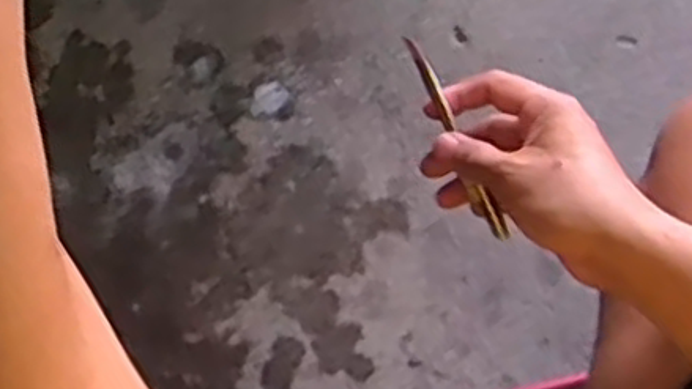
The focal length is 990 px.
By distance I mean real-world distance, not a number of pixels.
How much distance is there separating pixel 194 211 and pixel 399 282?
7.73 inches

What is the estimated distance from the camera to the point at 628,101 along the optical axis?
0.90 meters

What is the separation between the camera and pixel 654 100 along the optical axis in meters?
0.90

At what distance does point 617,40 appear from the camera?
2.982ft

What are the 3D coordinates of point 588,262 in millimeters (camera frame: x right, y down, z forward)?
(130, 37, 524)

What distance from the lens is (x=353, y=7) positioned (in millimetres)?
938

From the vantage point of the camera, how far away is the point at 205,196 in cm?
91.7

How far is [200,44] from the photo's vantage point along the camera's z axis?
3.095ft

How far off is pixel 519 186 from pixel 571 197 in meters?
0.03

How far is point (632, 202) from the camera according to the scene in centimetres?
52.2

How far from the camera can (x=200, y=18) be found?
0.95 metres

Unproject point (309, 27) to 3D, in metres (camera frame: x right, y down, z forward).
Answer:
(-0.034, -0.157, 0.932)

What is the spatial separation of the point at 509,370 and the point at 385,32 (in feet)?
1.09

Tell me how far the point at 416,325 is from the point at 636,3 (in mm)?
365

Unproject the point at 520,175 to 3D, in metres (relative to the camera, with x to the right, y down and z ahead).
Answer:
(0.094, -0.010, 0.528)

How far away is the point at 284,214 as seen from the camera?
0.91 meters

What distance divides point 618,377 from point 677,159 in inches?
5.38

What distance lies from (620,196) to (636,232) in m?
0.03
